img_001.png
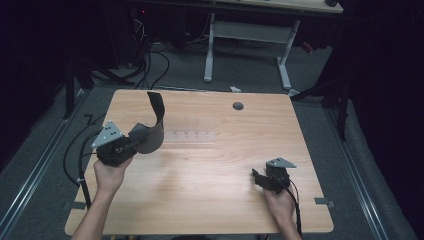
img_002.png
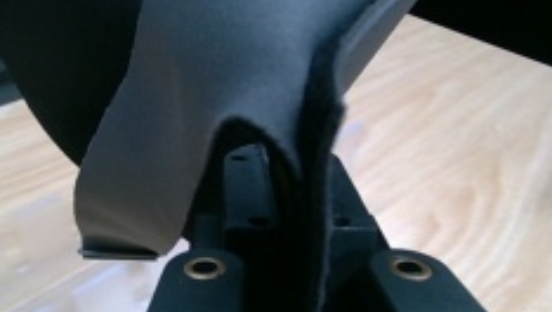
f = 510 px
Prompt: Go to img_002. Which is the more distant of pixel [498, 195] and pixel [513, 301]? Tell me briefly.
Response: The more distant is pixel [498, 195].

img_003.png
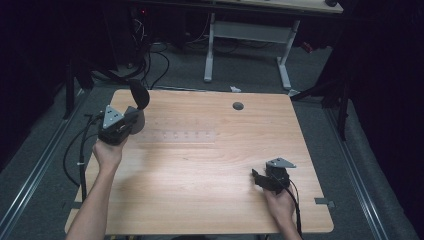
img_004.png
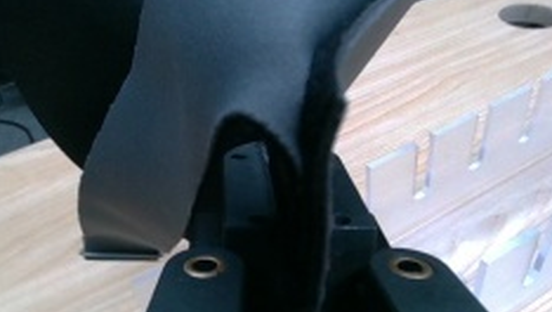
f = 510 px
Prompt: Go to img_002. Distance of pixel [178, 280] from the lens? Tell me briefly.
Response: 0.070 m.

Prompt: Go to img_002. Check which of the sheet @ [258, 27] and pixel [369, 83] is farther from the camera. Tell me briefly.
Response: Pixel [369, 83] is the more distant one.

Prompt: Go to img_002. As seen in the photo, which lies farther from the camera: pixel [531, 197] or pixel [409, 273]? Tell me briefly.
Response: The farther one is pixel [531, 197].

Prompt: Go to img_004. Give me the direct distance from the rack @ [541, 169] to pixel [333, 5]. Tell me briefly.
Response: 0.286 m

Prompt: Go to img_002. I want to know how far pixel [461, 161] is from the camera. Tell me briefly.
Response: About 0.443 m from the camera.

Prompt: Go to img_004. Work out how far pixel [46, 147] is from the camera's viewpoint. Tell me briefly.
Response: 0.367 m, roughly.

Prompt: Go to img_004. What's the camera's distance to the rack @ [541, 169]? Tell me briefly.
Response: Maybe 0.318 m.

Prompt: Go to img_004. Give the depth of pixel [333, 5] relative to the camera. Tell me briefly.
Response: Approximately 0.076 m.

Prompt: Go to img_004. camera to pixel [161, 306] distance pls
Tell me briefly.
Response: About 0.064 m.

